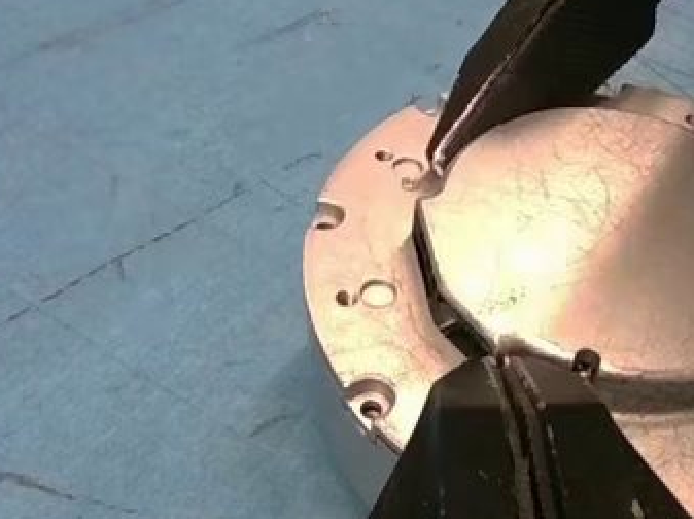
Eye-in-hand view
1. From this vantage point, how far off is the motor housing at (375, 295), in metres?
Somewhere near 0.122 m.
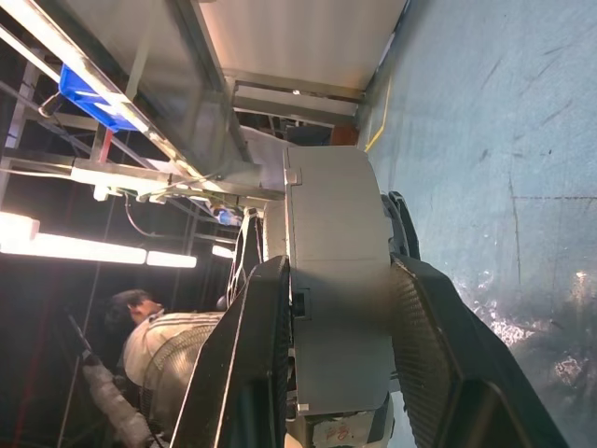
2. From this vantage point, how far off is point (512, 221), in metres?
Somewhere near 0.208 m.
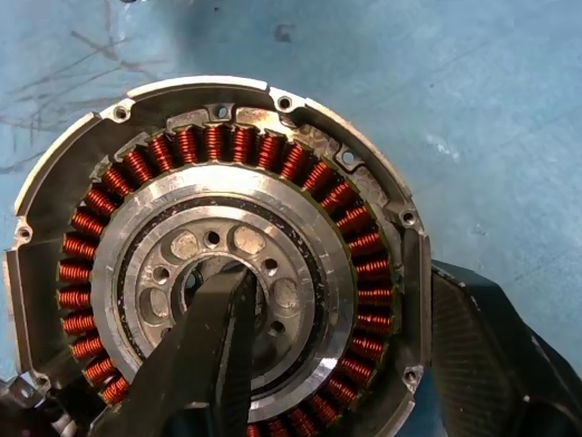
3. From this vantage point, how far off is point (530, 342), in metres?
Somewhere near 0.067 m.
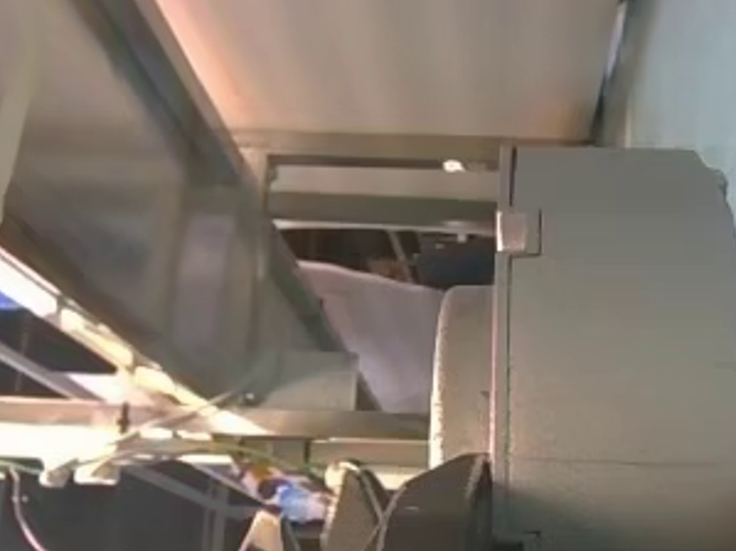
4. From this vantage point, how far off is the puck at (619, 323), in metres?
Somewhere near 0.093 m.
